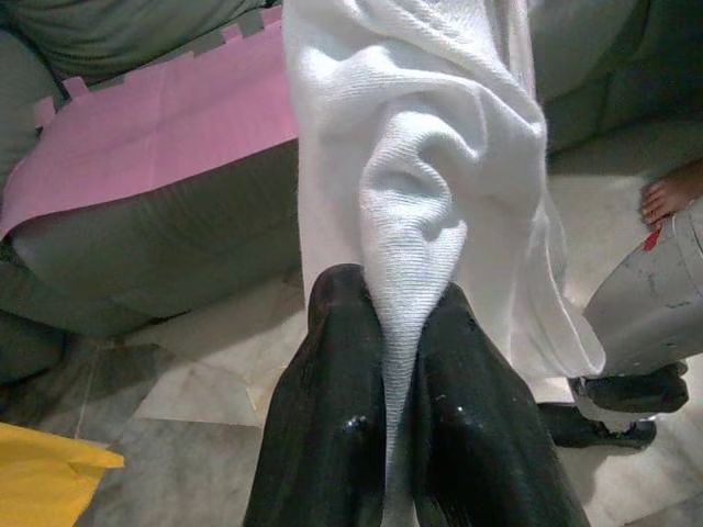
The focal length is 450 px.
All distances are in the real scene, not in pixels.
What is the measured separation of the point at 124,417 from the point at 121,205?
54.6 centimetres

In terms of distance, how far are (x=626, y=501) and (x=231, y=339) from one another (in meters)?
0.800

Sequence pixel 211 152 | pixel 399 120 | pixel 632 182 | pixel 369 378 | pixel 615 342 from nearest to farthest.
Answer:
pixel 369 378 < pixel 399 120 < pixel 615 342 < pixel 211 152 < pixel 632 182

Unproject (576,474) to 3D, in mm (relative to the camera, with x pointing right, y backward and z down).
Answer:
(351, -693, 331)

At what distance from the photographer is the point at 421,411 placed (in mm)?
65

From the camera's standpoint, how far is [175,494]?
34.51 inches

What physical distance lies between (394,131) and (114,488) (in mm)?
1095

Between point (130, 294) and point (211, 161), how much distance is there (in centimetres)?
36.5

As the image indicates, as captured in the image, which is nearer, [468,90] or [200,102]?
[468,90]

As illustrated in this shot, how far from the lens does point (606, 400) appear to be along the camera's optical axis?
1.432ft

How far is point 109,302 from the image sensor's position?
35.47 inches

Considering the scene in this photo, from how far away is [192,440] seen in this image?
36.28 inches

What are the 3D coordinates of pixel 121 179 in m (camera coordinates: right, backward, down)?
(-0.378, -0.718, -0.139)

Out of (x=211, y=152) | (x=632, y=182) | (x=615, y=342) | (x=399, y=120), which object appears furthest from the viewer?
(x=632, y=182)

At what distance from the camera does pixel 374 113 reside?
0.087m

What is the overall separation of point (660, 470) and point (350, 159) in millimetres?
809

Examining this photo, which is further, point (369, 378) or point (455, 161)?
point (455, 161)

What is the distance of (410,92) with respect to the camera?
8.4 cm

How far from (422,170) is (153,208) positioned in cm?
73.1

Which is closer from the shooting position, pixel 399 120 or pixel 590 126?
pixel 399 120

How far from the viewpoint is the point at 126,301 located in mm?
907

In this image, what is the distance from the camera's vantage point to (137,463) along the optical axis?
931mm

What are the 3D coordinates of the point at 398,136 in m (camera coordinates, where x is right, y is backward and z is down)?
(0.008, -0.078, -0.023)
